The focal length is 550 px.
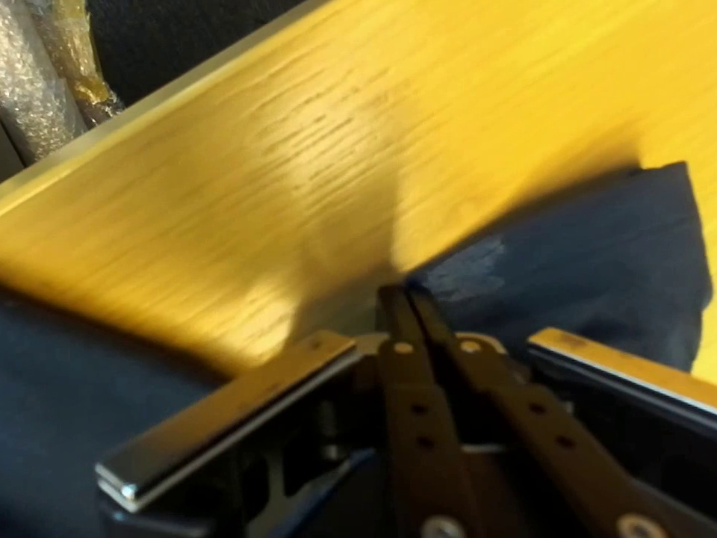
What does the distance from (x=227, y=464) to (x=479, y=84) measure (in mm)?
124

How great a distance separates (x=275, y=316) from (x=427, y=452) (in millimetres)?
86

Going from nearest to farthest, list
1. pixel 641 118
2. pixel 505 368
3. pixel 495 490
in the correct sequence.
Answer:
pixel 495 490 < pixel 505 368 < pixel 641 118

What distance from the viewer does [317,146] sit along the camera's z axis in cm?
14.9

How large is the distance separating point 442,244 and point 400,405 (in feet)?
0.28

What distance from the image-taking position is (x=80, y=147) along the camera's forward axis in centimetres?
13.5

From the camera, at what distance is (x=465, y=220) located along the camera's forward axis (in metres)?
0.18

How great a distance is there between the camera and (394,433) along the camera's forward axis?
9.2 centimetres

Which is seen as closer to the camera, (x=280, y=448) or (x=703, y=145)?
(x=280, y=448)

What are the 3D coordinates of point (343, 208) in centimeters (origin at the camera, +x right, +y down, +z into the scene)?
(-0.5, -1.8, 15.9)

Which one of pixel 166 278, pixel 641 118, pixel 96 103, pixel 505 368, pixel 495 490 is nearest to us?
pixel 495 490

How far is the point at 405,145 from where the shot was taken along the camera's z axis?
0.16 meters

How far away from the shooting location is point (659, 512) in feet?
0.25

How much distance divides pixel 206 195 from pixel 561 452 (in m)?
0.10

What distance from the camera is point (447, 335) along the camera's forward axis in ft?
0.45

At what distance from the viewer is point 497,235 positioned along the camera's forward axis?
174mm

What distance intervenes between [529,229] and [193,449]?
123 mm

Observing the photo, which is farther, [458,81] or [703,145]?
[703,145]

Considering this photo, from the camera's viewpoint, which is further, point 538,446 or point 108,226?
point 108,226

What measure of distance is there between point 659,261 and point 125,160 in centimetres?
16.4

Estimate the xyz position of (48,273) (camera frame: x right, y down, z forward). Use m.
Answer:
(-0.080, 0.001, 0.135)

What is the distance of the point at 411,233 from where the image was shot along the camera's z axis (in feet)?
0.56

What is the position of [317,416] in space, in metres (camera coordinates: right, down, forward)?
(-0.009, 0.031, 0.116)
